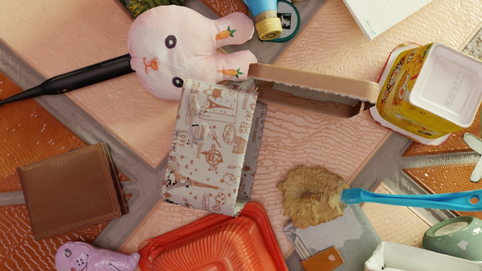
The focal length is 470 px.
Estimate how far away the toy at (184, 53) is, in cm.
59.2
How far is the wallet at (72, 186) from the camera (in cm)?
61.2
